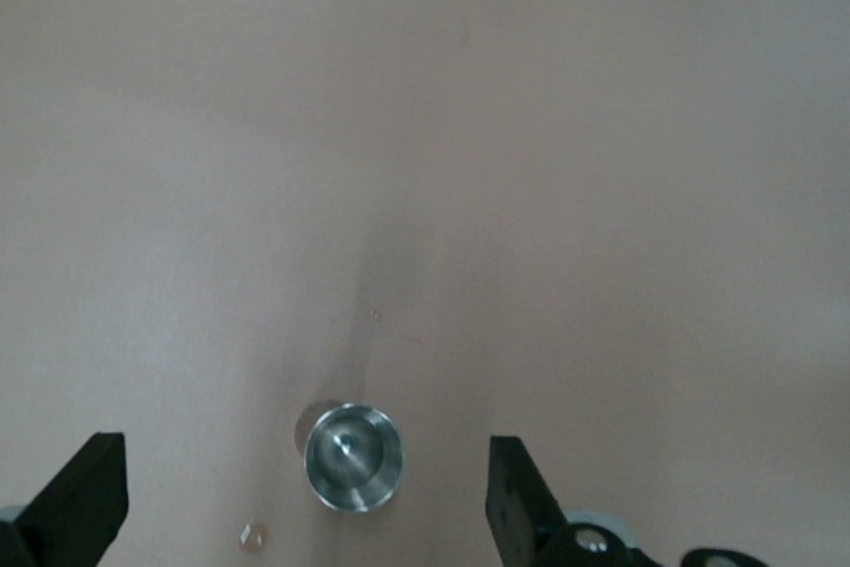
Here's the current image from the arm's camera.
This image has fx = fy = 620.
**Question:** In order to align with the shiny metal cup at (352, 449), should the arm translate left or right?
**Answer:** Right.

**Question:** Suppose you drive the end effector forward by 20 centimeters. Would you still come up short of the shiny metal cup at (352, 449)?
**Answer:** No.

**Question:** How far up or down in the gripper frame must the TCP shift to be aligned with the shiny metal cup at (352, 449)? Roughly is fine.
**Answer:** Down by 6 centimeters.

